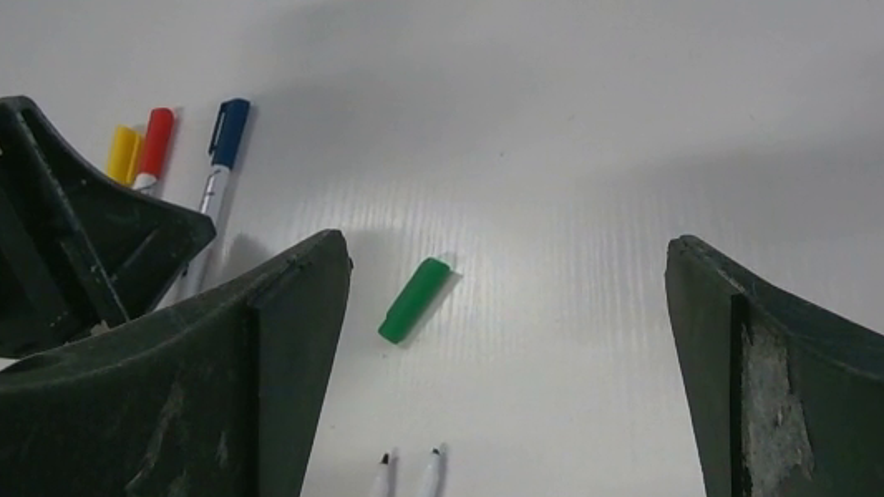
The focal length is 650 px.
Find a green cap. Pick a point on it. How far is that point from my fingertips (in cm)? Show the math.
Where the fingertips would meet: at (518, 243), depth ≈ 14.9 cm
Green cap: at (432, 274), depth ≈ 29.2 cm
Ahead = object depth - fingertip depth = 29.2 - 14.9 = 14.3 cm
Right of the fingertips ≈ -4.2 cm
Down from the fingertips ≈ 3.0 cm
Straight-line distance = sqrt(ahead^2 + right^2 + down^2) = sqrt(14.3^2 + (-4.2)^2 + 3.0^2) = 15.2 cm
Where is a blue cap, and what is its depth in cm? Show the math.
Pixel: (233, 111)
Edge pixels: (219, 164), (236, 100)
Size in pixels = sqrt((236 - 219)^2 + (164 - 100)^2) = 66 px
True size ≈ 3.8 cm
Distance = focal length * true size / size in pixels = 650 * 3.8 / 66 = 37.4 cm
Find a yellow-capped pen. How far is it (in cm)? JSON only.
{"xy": [126, 144], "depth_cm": 37.8}
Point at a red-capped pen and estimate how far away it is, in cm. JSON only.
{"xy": [160, 125], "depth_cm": 37.7}
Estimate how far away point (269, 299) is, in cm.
10.7
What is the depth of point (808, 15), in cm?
30.5
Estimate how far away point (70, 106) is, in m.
0.41
